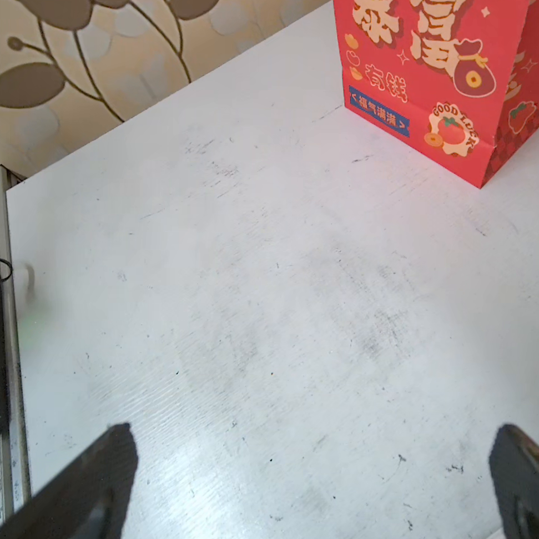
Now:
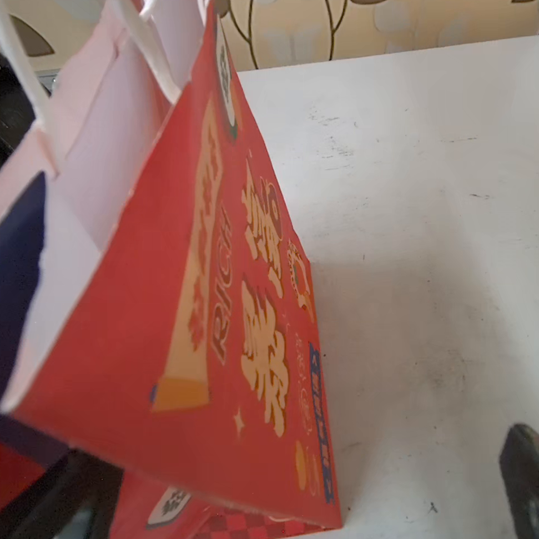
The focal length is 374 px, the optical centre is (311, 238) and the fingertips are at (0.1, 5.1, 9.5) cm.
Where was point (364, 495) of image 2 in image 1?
[343, 479]
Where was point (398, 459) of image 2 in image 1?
[361, 433]
